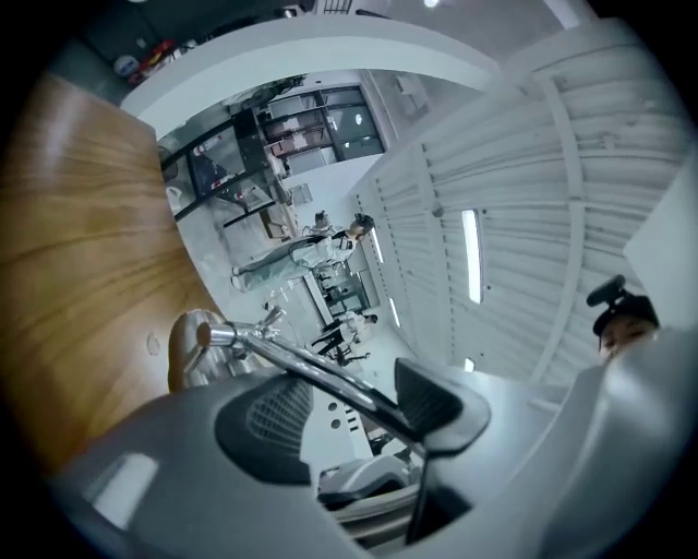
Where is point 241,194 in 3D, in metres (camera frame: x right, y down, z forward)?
(-1.064, -0.818, 1.301)

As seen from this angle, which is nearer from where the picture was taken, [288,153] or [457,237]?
[457,237]

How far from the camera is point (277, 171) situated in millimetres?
986

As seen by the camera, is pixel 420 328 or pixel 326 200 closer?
pixel 420 328

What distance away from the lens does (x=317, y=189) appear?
4.771 meters

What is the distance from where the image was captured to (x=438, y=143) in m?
1.597

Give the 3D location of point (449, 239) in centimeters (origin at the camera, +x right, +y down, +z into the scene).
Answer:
(146.1, -60.1, 221.3)

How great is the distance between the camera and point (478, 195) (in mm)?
1483

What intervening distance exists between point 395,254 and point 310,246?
2.997m

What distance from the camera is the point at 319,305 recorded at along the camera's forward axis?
210.17 inches

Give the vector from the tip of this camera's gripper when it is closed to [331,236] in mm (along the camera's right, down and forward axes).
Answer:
(-212, -471, 1431)

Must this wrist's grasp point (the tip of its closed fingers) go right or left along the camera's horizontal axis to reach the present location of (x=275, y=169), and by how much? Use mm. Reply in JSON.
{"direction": "left", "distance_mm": 526}

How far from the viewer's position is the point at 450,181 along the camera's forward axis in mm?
1747

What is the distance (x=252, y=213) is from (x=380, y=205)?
10.115ft

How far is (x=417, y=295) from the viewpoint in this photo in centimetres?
382.1

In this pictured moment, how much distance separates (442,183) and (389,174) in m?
1.405

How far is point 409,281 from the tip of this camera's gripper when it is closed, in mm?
4104

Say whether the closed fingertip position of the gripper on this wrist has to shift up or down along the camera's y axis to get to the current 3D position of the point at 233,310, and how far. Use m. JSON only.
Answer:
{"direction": "down", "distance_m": 0.234}

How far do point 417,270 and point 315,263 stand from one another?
101.93 inches

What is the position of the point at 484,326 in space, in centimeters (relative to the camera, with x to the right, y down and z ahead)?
(201.2, 71.9, 204.8)

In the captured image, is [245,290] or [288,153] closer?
[245,290]

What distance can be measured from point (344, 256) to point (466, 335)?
8.517ft

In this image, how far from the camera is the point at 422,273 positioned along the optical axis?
330.8 cm

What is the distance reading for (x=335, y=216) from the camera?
5054 mm

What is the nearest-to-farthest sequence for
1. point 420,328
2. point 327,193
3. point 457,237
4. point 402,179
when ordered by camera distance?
1. point 457,237
2. point 402,179
3. point 420,328
4. point 327,193

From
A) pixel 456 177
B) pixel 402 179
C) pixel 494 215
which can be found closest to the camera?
pixel 494 215

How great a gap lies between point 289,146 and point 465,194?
5790 mm
